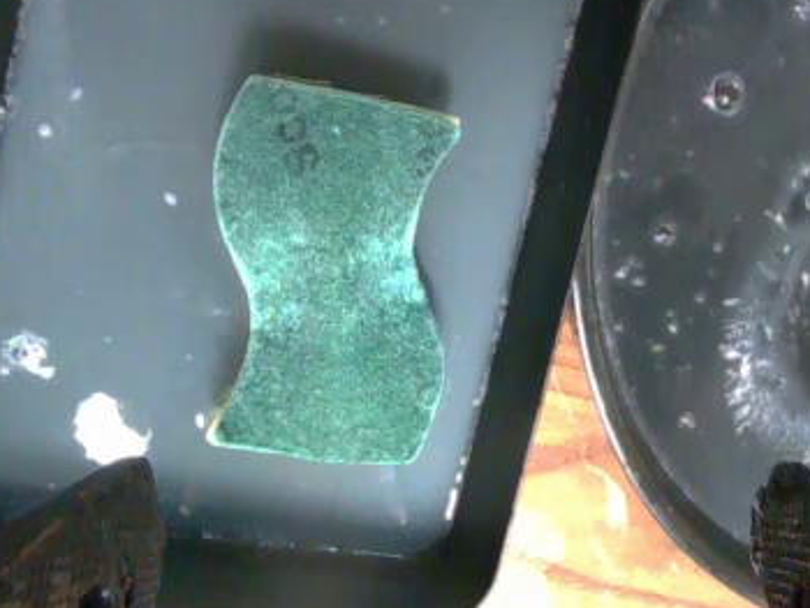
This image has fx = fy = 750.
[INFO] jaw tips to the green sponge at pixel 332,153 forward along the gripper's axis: 0.142 meters
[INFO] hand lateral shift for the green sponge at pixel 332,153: 0.039 meters left
